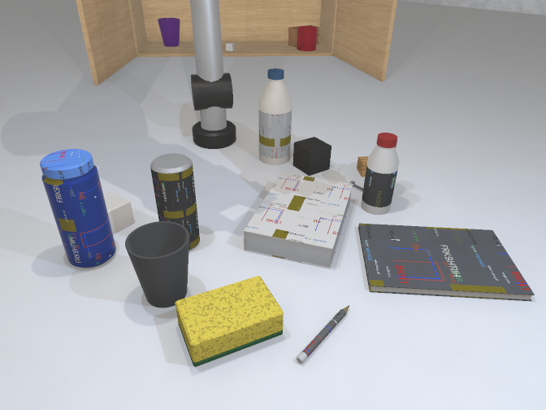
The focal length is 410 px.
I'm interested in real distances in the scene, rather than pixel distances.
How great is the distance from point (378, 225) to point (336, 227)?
86 mm

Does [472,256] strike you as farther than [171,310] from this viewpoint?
Yes

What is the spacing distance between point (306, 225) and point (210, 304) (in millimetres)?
193

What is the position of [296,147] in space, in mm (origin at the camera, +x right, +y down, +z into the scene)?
(45, -111, 798)

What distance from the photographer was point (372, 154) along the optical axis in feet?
2.115

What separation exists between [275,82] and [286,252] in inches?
13.54

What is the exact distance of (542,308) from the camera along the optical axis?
506mm

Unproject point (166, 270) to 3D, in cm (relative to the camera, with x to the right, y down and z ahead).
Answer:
(-11.9, 7.3, 46.3)

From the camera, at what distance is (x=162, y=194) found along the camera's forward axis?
53.6cm

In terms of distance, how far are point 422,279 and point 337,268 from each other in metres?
0.111

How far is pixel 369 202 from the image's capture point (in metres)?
0.675

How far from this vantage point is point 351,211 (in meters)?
0.689

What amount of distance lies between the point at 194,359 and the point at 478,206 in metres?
0.542

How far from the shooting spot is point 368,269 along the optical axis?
0.547 m

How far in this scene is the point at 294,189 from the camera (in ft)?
2.215

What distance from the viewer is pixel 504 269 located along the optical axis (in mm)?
551

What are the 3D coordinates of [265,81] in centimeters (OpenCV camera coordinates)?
(-2.5, -39.5, 132.8)

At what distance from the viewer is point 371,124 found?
1.029 metres

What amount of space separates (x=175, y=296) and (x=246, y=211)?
22.5 centimetres
